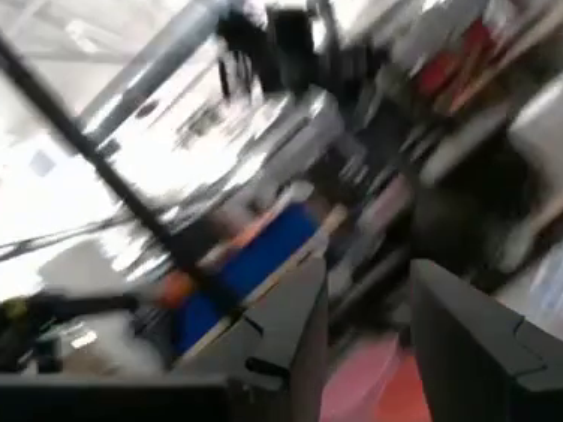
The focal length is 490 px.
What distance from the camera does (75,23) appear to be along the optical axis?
3210 mm

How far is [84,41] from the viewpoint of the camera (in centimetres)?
336.4

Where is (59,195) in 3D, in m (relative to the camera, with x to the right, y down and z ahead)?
(-1.746, -0.127, 3.944)

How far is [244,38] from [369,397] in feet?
1.541

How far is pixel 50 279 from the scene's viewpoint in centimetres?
374.3

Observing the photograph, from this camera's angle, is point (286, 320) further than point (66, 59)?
No

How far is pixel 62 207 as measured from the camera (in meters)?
3.939

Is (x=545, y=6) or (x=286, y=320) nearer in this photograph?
(x=286, y=320)

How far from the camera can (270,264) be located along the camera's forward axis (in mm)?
2451

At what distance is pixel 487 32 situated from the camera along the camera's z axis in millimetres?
3972

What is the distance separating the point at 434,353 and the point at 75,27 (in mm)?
3651

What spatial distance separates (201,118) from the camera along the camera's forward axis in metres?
4.194

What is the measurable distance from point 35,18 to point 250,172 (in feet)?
6.268

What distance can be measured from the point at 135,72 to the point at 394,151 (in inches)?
135.29

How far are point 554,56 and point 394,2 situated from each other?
4.642ft

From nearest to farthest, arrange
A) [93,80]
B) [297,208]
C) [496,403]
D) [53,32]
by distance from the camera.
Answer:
1. [496,403]
2. [297,208]
3. [53,32]
4. [93,80]

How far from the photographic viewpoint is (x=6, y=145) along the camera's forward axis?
12.537ft

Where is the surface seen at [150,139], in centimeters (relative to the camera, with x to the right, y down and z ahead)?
(-109.7, -60.2, 415.0)

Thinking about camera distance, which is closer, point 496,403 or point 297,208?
point 496,403

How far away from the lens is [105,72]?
372.2 cm

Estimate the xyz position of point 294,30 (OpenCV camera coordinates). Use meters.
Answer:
(0.015, -0.208, 0.549)

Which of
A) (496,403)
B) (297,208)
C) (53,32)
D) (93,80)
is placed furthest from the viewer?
(93,80)

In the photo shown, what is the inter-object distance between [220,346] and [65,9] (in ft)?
11.673
